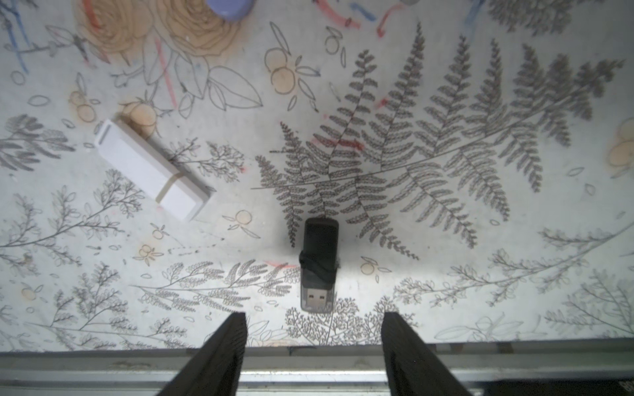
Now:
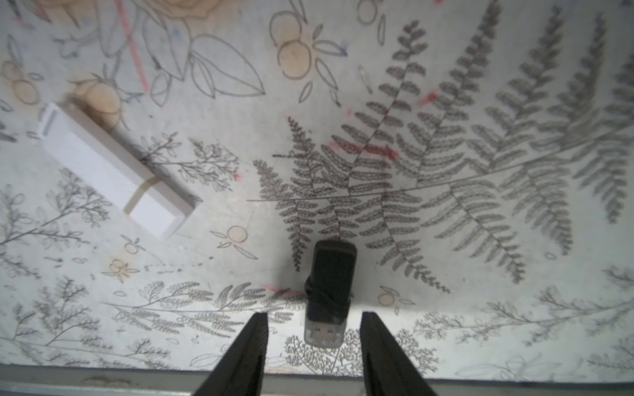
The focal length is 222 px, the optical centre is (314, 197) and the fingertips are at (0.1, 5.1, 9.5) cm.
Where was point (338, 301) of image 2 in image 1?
[327, 269]
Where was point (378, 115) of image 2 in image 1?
[346, 117]
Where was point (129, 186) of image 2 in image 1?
[161, 179]
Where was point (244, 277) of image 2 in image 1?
[250, 254]
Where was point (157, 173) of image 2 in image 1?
[181, 169]
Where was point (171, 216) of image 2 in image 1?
[193, 202]
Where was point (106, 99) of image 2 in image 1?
[146, 115]
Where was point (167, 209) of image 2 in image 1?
[189, 196]
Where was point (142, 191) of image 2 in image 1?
[170, 183]
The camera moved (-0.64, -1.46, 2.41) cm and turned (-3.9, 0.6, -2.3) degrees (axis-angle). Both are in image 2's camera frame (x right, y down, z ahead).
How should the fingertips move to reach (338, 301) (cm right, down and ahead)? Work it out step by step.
Match in image 1: (327, 269)
Lens distortion: small
Corrected for the turn = (327, 269) rotated by (3.9, -0.6, 2.3) degrees = (322, 253)
Disparity in y = 253 - 301 = -48 px
Pixels from centre = 253 - 197 = 56 px
Depth = (focal length * move down - pixels from centre * move ahead) / disparity = (222 * (-1.46) - 56 * 2.41) / (-48) = (-324.12 - 134.96) / (-48) = -459.08 / (-48) = 9.6 cm
Right of the camera ≈ 1.1 cm
Down from the camera ≈ 4.2 cm
Offset = (right, down, depth) - fingertips = (1.1, 4.2, 9.6) - (0.1, 5.1, 9.5) = (1.0, -0.9, 0.1) cm
Between the fingers? yes
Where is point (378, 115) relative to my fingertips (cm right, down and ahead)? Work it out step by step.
Match in image 1: (346, 117)
Lens distortion: small
Corrected for the turn = (346, 117) rotated by (3.9, -0.6, 2.3) degrees = (348, 101)
Disparity in x = 348 - 378 = -30 px
Pixels from centre = 348 - 314 = 34 px
Depth = (focal length * move right - pixels from centre * move ahead) / disparity = (222 * (-0.64) - 34 * 2.41) / (-30) = (-142.08 - 81.94) / (-30) = -224.02 / (-30) = 7.5 cm
Right of the camera ≈ 2.2 cm
Down from the camera ≈ -2.6 cm
Offset = (right, down, depth) - fingertips = (2.2, -2.6, 7.5) - (0.1, 5.1, 9.5) = (2.1, -7.7, -2.0) cm
Between the fingers? no
